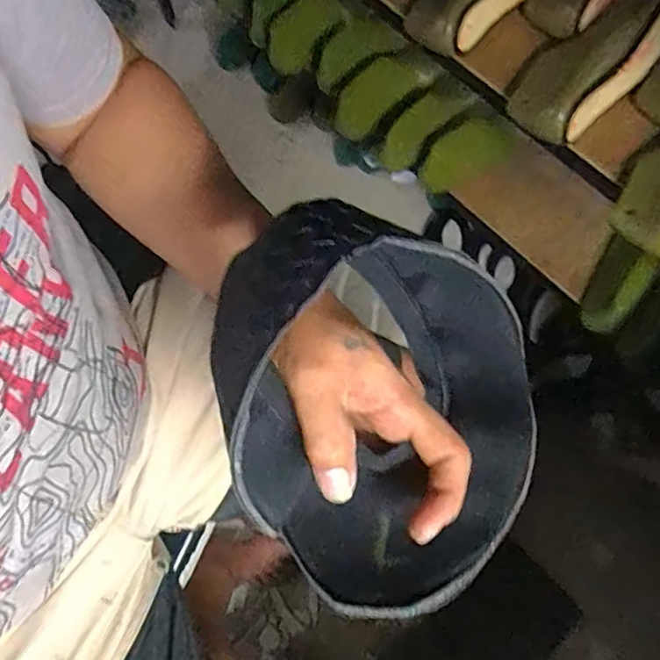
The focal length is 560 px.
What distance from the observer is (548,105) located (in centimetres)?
59.0

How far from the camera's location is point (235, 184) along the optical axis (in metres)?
0.363

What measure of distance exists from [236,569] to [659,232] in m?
0.663

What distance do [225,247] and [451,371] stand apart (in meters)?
0.148

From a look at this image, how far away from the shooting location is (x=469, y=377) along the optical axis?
0.997ft

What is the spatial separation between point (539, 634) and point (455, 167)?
2.438 feet

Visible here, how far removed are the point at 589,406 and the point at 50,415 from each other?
2.922 ft

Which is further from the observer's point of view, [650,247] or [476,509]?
[650,247]

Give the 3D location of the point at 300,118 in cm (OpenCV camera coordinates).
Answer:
(-6.2, -44.3, 117.7)

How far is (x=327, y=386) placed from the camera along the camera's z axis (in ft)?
0.845

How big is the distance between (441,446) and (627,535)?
82.0 cm

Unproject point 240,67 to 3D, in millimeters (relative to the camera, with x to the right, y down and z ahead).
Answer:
(-191, -563, 1202)

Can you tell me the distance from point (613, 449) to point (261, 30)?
0.916 metres

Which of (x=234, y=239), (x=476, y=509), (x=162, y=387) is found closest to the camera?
(x=476, y=509)

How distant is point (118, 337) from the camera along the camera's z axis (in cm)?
38.0

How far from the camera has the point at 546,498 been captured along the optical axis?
0.950 m

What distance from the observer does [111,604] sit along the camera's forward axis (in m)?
0.418

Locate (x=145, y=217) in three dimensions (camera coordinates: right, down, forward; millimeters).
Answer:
(-121, -74, 367)

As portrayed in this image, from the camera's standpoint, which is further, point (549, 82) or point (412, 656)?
point (412, 656)

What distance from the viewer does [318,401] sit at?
0.256 metres

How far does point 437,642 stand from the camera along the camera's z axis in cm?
87.6

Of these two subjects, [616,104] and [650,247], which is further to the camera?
[616,104]

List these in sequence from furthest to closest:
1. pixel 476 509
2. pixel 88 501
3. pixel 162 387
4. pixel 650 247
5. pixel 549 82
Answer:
pixel 549 82 > pixel 650 247 > pixel 162 387 > pixel 88 501 > pixel 476 509
